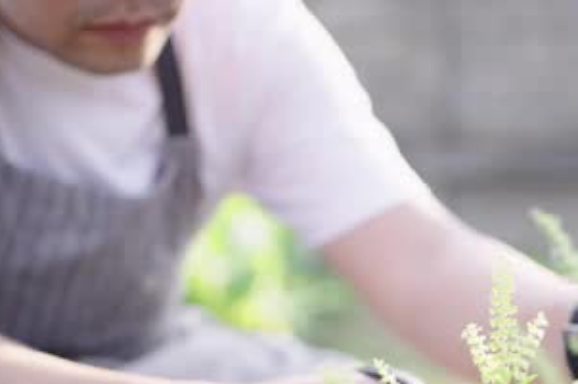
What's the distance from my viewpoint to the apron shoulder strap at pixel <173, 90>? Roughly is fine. about 1.9 m
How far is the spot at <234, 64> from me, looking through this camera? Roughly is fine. about 1.9 m
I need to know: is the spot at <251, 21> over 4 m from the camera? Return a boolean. false
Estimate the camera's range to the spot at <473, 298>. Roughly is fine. about 1.8 m
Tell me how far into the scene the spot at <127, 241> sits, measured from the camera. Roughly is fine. about 1.9 m
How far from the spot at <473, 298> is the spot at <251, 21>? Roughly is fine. about 0.3 m
